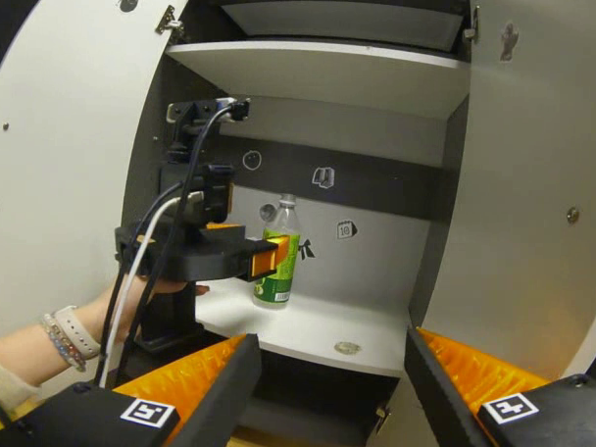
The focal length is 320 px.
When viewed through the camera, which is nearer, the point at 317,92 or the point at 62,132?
the point at 62,132

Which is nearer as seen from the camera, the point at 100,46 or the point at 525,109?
the point at 525,109

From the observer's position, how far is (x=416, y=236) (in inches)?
20.90

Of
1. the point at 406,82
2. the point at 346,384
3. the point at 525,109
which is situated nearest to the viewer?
the point at 525,109

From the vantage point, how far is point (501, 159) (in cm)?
19.5

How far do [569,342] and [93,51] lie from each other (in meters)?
0.527

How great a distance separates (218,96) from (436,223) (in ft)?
1.686

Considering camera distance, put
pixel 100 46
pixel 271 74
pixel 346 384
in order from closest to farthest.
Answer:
pixel 100 46 → pixel 271 74 → pixel 346 384

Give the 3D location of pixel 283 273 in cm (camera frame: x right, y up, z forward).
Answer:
(-2.3, -8.9, 48.7)

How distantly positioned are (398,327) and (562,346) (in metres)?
0.412

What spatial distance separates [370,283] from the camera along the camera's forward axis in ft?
1.849

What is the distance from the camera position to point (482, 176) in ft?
0.760

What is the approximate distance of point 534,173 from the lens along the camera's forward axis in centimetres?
14.0

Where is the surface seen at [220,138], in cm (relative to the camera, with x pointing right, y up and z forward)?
(-16.8, 19.9, 62.6)

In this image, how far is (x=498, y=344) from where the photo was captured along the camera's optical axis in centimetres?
14.0

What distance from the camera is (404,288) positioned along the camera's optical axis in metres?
0.546

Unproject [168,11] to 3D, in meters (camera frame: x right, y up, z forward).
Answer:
(-0.225, 0.379, 0.364)

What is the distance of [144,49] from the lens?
365 mm

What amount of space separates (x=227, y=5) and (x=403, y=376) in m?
0.764

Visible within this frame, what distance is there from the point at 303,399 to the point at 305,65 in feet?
2.166

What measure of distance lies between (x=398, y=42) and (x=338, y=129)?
0.880ft

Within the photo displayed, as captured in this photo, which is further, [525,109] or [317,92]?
[317,92]

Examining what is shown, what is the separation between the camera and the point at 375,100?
495 millimetres
